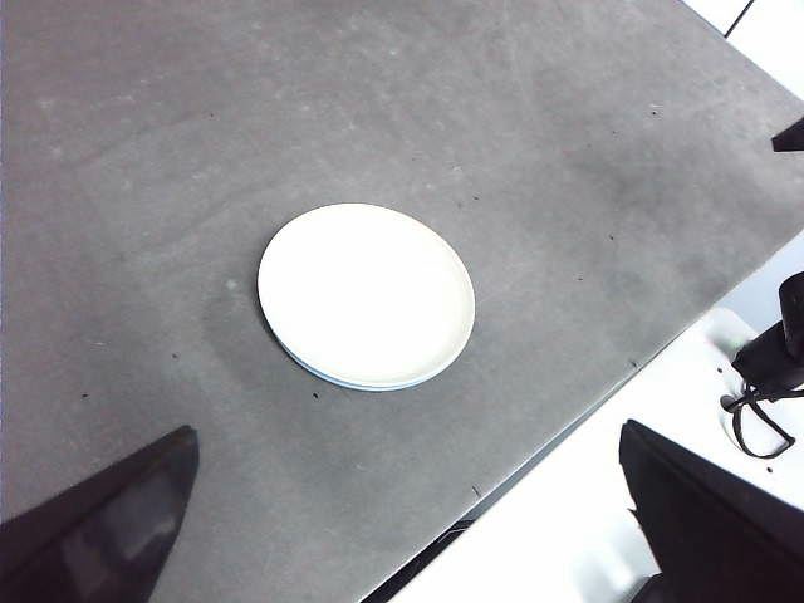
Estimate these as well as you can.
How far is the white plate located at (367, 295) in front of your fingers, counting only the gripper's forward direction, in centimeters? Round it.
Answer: That'd be 41 cm.
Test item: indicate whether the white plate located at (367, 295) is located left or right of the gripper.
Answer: Left, judging by the image.
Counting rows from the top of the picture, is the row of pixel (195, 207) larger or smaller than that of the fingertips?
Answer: The row number is smaller for pixel (195, 207).
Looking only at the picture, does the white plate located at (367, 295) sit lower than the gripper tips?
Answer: No.
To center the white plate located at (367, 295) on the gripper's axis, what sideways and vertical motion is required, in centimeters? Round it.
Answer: Go 4 cm to the left and 11 cm down.
